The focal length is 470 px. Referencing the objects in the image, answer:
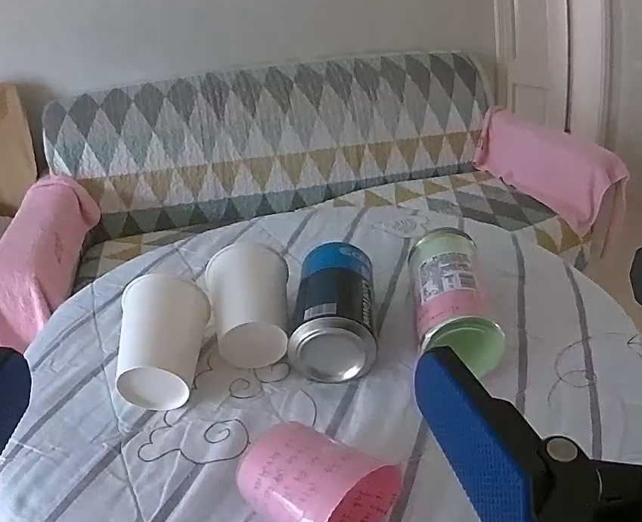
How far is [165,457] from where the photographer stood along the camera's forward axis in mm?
271

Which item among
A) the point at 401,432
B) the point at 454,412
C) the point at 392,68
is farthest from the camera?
the point at 392,68

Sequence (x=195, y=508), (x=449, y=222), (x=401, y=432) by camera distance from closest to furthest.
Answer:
(x=195, y=508)
(x=401, y=432)
(x=449, y=222)

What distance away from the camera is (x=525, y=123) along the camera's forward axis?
1.475 metres

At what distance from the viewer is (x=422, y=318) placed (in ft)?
1.074

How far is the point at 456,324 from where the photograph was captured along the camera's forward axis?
302 mm

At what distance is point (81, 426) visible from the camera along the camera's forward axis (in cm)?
28.5

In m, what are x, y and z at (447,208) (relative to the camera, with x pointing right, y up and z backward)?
(0.389, 0.151, -1.382)

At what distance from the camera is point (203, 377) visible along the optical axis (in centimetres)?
33.8

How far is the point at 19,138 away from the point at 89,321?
1155mm

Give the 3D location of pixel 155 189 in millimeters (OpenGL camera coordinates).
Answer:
(-485, 209, -1300)

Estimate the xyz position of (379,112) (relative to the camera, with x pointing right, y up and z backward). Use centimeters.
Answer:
(20.6, 48.3, -148.8)

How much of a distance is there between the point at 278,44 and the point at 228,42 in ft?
0.568

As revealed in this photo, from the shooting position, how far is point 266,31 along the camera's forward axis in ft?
4.655

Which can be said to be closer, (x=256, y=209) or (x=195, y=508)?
(x=195, y=508)

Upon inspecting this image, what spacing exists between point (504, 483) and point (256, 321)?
0.264 metres

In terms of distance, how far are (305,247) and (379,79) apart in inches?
46.14

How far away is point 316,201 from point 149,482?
1.266 meters

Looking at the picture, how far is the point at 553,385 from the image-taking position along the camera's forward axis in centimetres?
31.4

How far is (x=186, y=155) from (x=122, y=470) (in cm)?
117.8

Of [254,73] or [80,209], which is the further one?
[254,73]

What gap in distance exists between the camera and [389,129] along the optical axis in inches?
59.38

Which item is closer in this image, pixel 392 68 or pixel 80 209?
pixel 80 209
